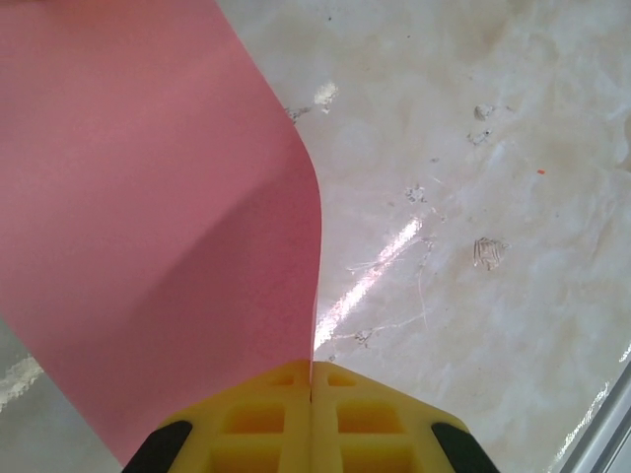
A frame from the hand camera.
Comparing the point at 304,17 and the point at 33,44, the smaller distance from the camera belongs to the point at 33,44.
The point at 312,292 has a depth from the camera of 13 cm.
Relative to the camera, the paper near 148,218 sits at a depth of 11 cm.
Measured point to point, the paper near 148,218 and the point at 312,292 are 6 cm apart.
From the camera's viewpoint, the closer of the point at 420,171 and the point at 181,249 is the point at 181,249.
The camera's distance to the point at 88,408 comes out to 11 cm.
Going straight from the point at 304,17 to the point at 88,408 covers 14 cm.
